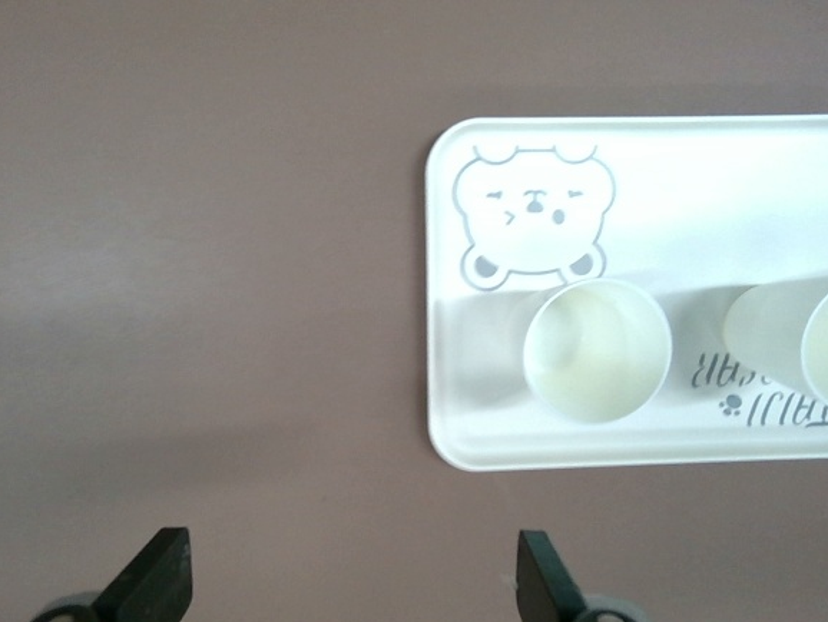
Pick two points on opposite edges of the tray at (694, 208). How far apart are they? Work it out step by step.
Actual size ≈ 22.5 cm
Edge pixels: (633, 117), (637, 463)
Size in the image = √((637 − 633)² + (463 − 117)²) = 346 px
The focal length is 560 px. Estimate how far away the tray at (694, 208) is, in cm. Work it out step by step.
Depth = focal length × actual size / size in the image = 560 × 22.5 / 346 = 36.4 cm
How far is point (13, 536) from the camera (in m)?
0.37
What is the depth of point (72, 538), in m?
0.37
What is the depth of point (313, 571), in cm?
38.3
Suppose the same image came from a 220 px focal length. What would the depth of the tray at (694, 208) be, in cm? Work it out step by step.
Depth = focal length × actual size / size in the image = 220 × 22.5 / 346 = 14.3 cm
